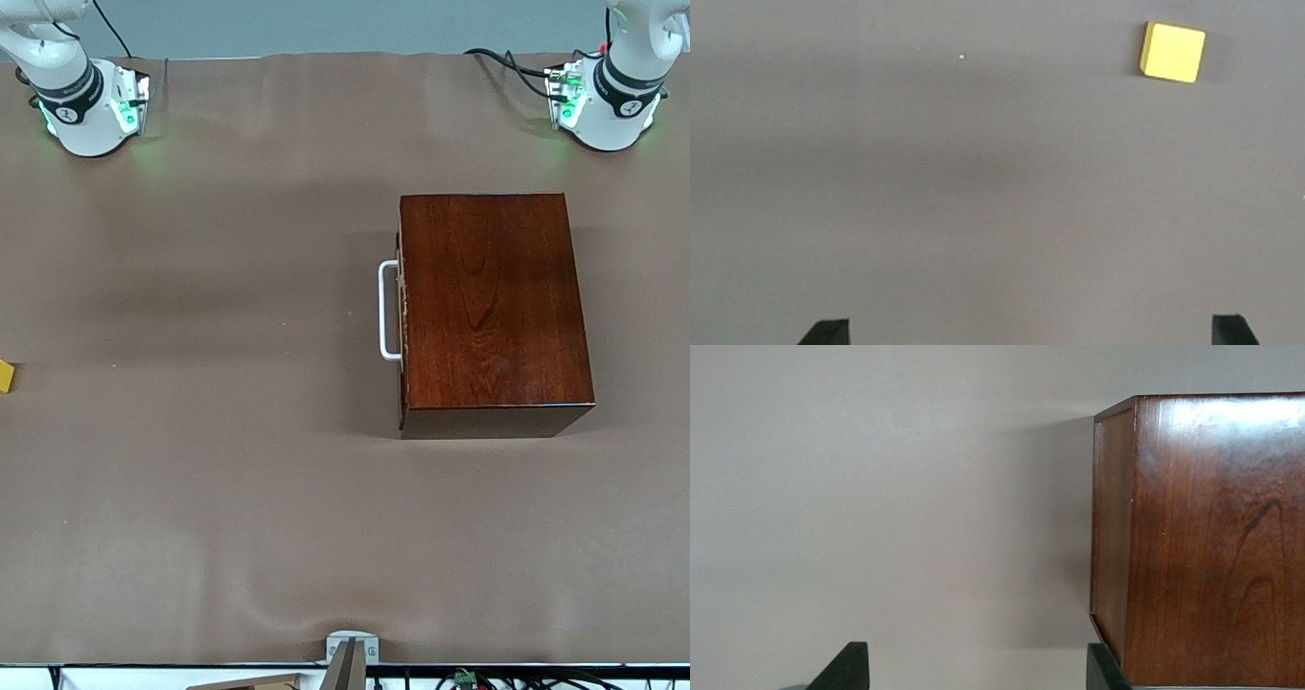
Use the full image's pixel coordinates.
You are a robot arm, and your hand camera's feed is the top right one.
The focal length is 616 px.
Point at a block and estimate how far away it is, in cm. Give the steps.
Location: (1172, 54)
Endpoints: (1140, 47), (1201, 58)
Apparent span = sqrt((1201 - 1140)**2 + (58 - 47)**2) = 62 px
Real span ~ 5.9 cm
Distance from the camera = focal length * real span / apparent span = 616 * 5.9 / 62 = 58.6 cm
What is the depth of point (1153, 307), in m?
0.68
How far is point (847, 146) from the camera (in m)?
0.65
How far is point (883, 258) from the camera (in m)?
0.68
